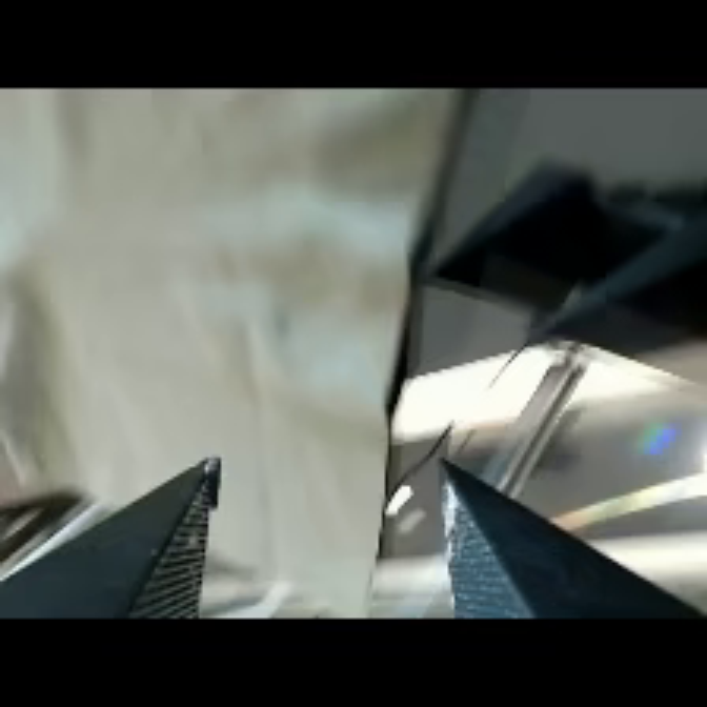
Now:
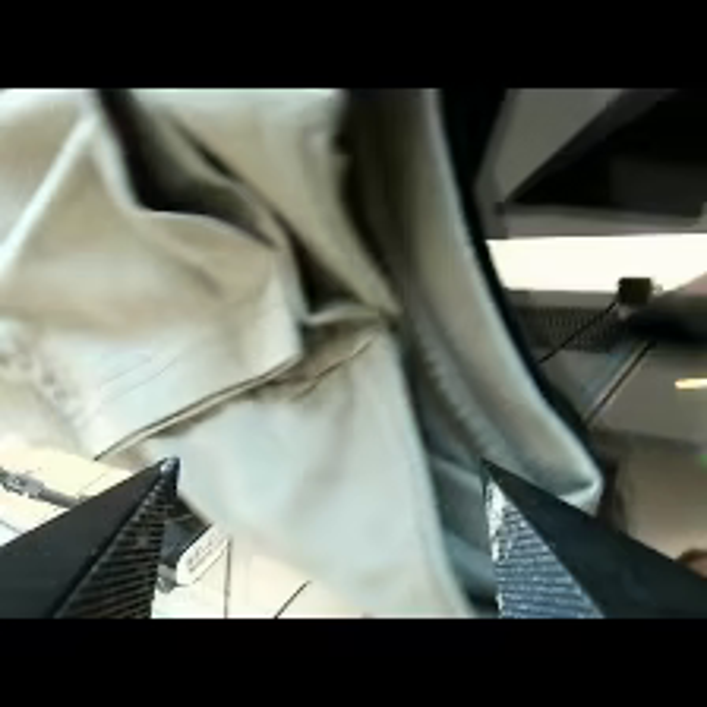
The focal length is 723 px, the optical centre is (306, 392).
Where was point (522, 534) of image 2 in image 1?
on the gripper
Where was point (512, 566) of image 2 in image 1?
on the gripper
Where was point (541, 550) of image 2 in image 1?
on the gripper
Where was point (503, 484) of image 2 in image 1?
on the gripper
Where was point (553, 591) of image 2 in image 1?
on the gripper
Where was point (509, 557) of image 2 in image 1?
on the gripper
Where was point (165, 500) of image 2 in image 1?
on the gripper
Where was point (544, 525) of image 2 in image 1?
on the gripper
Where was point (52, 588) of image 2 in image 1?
on the gripper
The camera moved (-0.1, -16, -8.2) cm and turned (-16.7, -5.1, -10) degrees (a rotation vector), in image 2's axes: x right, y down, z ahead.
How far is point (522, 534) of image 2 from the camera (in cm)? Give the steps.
Match in image 1: it moves with the camera, so can't triangulate
Depth ≈ 14.1 cm
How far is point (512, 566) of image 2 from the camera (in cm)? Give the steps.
Match in image 1: it moves with the camera, so can't triangulate
Depth ≈ 14.7 cm
